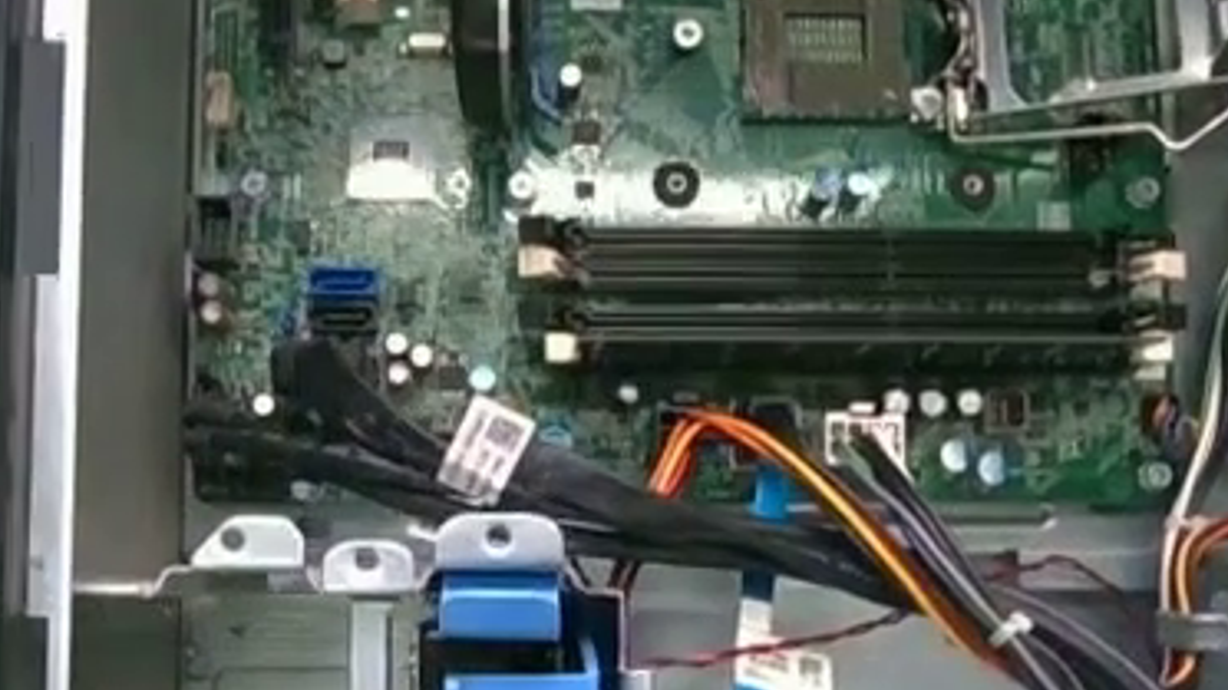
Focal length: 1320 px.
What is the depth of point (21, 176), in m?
0.170
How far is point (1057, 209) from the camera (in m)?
0.328
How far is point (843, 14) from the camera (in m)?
0.331
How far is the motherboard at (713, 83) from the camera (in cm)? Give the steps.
Real size ≈ 22.1 cm
Edges: (204, 79), (1111, 87)
Size in the image = sqrt((1111 - 204)^2 + (87 - 79)^2) = 907 px
Depth = focal length * real size / size in the image = 1320 * 22.1 / 907 = 32.2 cm
